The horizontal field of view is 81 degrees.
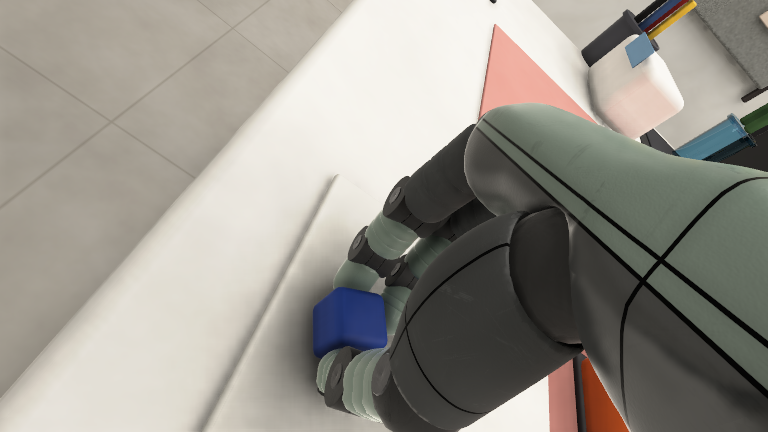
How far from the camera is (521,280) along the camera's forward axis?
90mm

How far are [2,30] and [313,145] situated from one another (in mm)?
1138

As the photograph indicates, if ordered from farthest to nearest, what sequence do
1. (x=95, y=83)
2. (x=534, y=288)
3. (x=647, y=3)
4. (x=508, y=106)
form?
(x=647, y=3)
(x=95, y=83)
(x=508, y=106)
(x=534, y=288)

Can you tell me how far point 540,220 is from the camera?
0.307 ft

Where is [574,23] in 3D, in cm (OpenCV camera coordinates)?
(120.9, -122.2, 288.1)

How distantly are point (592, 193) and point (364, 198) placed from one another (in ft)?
0.640

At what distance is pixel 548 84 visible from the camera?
631mm

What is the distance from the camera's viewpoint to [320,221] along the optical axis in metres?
0.244

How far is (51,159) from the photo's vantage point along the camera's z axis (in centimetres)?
92.9

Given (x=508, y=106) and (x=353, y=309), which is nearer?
(x=508, y=106)

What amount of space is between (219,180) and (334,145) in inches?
3.45

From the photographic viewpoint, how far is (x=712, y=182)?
7.1 cm

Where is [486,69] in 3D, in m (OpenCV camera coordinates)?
(0.118, -0.168, 0.522)

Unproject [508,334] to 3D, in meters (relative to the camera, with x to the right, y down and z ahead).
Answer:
(0.025, 0.024, 0.091)

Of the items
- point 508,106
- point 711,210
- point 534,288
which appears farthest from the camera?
point 508,106

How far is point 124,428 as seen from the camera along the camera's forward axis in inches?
6.00

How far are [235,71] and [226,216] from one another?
1306 mm

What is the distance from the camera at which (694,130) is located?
10.341ft

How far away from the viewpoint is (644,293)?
0.068 m

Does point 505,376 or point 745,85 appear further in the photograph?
point 745,85

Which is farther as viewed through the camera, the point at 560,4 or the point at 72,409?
the point at 560,4

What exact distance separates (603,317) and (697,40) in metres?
3.478

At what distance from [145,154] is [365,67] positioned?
0.887 meters
